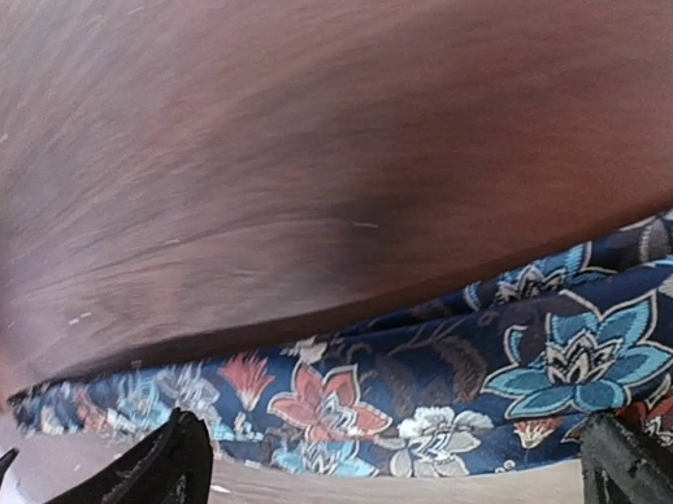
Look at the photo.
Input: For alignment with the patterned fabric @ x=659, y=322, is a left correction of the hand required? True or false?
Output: false
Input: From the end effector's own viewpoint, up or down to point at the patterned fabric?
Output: That's a move up.
